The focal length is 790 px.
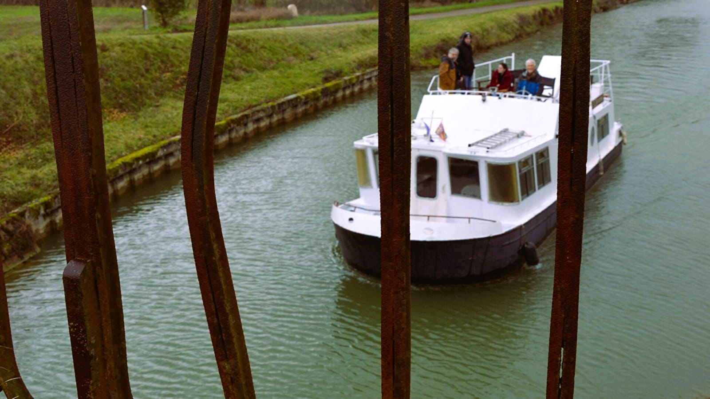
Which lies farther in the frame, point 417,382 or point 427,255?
point 427,255

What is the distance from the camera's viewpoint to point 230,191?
16297 mm

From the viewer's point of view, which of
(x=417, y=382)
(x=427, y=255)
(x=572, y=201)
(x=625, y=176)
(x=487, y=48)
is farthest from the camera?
(x=487, y=48)

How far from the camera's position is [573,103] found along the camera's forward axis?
53.8 inches

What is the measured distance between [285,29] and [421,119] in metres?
19.0

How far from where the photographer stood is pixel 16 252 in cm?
1334

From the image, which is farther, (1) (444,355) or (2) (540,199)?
(2) (540,199)

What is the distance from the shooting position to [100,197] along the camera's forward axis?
1.56 meters

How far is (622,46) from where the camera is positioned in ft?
96.9

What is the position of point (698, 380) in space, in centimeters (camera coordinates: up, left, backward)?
(-204, -389, -888)

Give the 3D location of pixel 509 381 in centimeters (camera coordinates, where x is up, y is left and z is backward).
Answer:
(-213, -180, -917)

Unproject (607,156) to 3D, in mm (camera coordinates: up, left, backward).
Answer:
(927, -5472, -17000)

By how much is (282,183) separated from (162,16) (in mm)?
16162

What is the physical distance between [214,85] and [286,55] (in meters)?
27.5

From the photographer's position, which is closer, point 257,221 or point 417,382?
point 417,382

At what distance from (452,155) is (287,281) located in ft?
10.3

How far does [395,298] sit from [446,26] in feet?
115

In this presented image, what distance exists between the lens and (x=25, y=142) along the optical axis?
17.4m

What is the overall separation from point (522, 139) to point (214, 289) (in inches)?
459

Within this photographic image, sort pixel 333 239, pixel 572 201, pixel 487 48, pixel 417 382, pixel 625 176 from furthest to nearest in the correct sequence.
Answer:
pixel 487 48, pixel 625 176, pixel 333 239, pixel 417 382, pixel 572 201

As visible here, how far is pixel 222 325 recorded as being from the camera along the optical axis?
161cm

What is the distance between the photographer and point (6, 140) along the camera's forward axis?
17188 mm

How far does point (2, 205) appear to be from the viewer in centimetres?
1388
